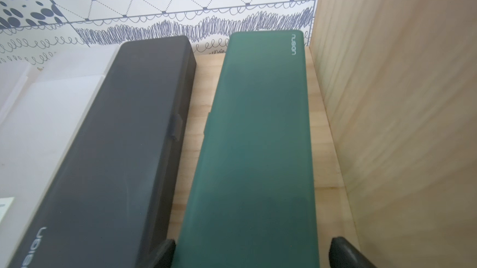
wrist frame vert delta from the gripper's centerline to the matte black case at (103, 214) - up by 1.1 centimeters
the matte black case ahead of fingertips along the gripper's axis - 1.0 centimeters
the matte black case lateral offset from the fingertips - left by 8.1 centimeters
